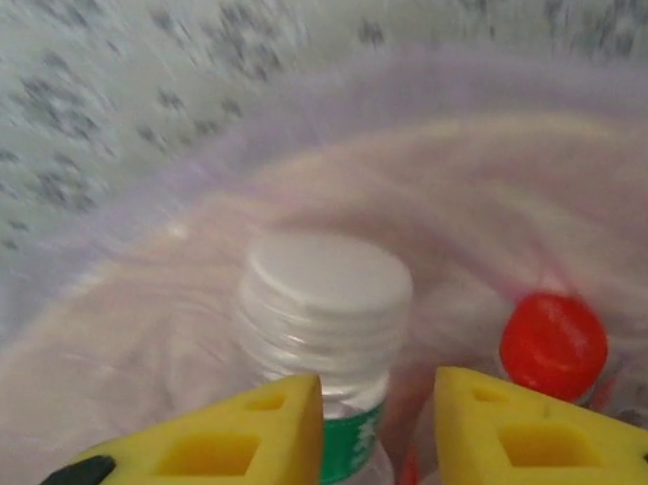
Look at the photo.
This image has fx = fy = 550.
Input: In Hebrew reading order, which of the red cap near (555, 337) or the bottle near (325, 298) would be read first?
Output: The red cap.
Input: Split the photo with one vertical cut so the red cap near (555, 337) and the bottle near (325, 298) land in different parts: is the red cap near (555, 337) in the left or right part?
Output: Right.
